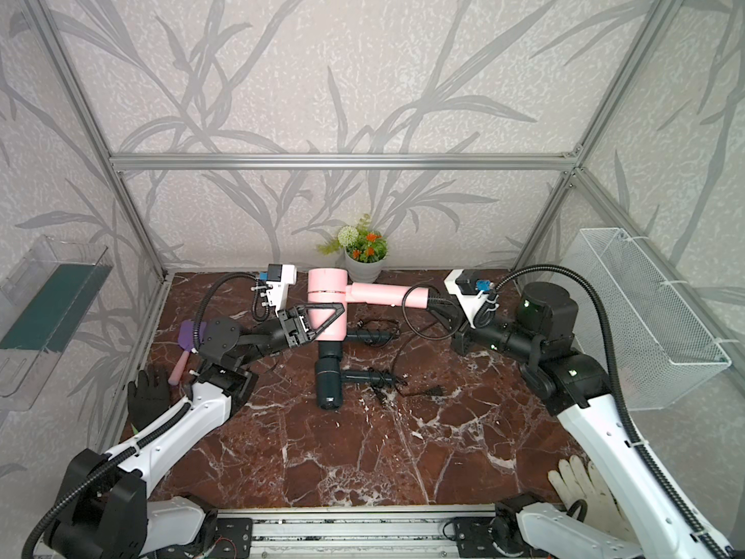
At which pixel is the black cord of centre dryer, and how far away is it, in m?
(361, 321), 1.081 m
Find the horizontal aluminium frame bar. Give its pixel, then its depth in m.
(547, 160), 0.983 m
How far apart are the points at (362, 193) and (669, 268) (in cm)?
69.8
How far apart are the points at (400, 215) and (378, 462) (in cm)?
68.5
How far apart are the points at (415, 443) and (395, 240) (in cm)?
61.4
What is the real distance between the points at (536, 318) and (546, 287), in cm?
4.8
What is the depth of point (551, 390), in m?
0.49
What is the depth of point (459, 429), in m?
0.90
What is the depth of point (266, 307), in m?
0.64
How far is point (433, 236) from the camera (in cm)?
118.4
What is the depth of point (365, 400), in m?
0.95
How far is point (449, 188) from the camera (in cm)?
105.1
